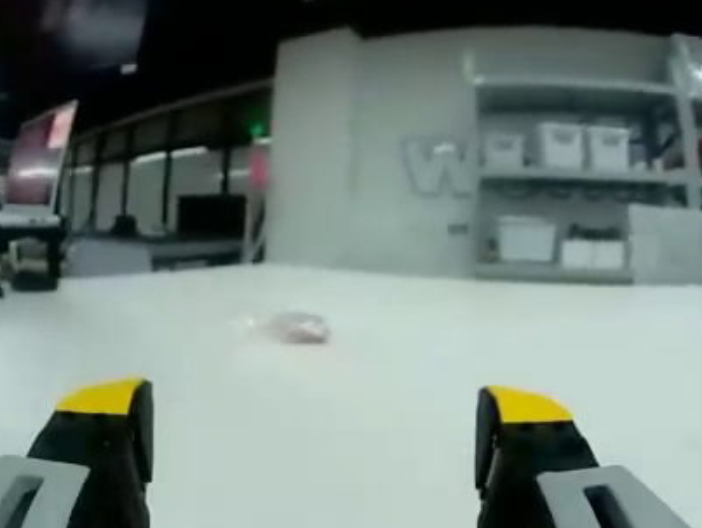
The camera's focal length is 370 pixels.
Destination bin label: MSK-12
Q1. At what distance from the camera does the table located at (384, 485) appear (centimeters)? Digits only.
A1. 18

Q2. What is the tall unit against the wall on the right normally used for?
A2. It is normally used for storing things on its shelves.

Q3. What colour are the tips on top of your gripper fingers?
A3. Yellow

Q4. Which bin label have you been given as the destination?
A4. The destination bin label is MSK-12.

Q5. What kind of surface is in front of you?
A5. A smooth white tabletop

